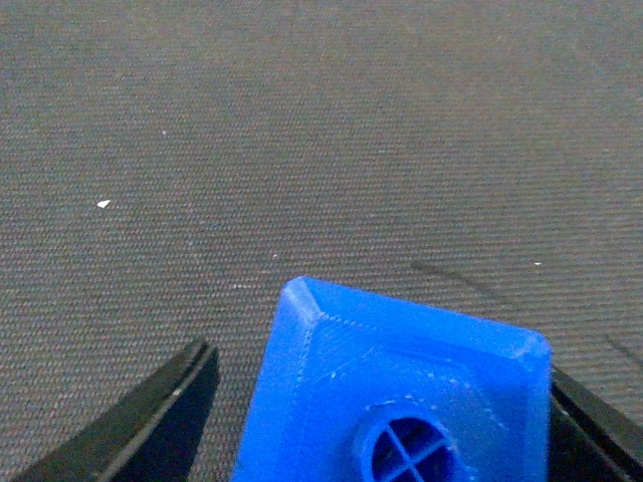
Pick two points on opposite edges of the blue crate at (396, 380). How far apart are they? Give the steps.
Actual size ≈ 5.4 cm
Edges: (258, 380), (549, 380)
Size in pixels = 549 - 258 = 291 px
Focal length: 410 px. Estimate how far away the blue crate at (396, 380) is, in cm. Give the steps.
Distance from the camera = focal length × actual size / size in pixels = 410 × 5.4 / 291 = 7.6 cm
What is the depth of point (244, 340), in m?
0.13
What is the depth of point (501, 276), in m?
0.14
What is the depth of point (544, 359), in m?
0.07
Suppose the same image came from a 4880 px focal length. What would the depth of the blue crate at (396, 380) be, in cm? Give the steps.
Distance from the camera = focal length × actual size / size in pixels = 4880 × 5.4 / 291 = 90.6 cm
